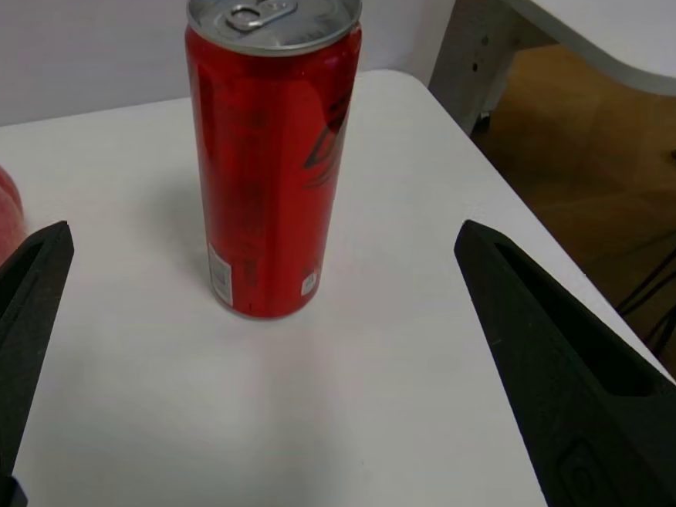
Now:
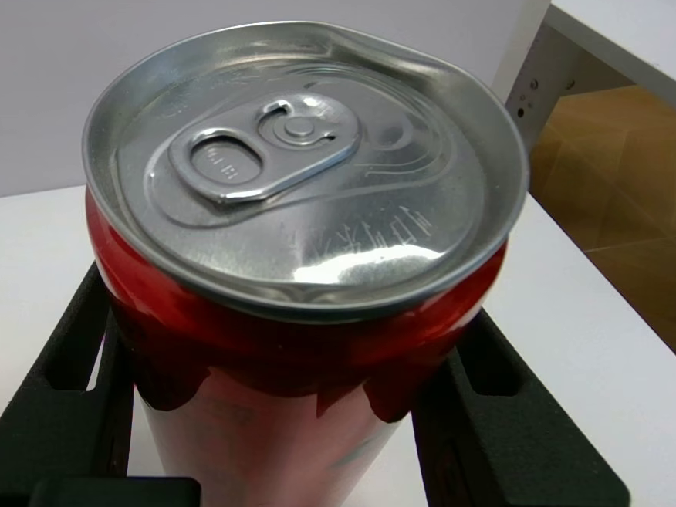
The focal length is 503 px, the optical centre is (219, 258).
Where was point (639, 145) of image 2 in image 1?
[610, 109]
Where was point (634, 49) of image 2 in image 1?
[552, 7]
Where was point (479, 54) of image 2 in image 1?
[405, 5]
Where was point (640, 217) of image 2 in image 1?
[607, 175]
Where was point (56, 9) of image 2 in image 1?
out of view
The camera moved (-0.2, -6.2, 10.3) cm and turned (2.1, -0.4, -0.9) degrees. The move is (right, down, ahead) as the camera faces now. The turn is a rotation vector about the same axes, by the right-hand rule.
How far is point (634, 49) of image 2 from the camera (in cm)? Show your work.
Same point in image 1: (552, 7)
Lens distortion: small
With the camera's turn undone = (552, 7) rotated by (-2.1, 0.4, 0.9) degrees = (555, 34)
Disparity in x = 555 - 634 = -79 px
Pixels from centre = 555 - 219 = 336 px
Depth = (focal length * move right - pixels from centre * move ahead) / disparity = (503 * (-0.2) - 336 * 10.3) / (-79) = (-100.6 - 3460.8) / (-79) = -3561.4 / (-79) = 45.1 cm
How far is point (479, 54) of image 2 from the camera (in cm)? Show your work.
Same point in image 1: (405, 5)
Lens distortion: small
With the camera's turn undone = (405, 5) rotated by (-2.1, 0.4, 0.9) degrees = (409, 30)
Disparity in x = 409 - 479 = -70 px
Pixels from centre = 409 - 219 = 190 px
Depth = (focal length * move right - pixels from centre * move ahead) / disparity = (503 * (-0.2) - 190 * 10.3) / (-70) = (-100.6 - 1957) / (-70) = -2057.6 / (-70) = 29.4 cm
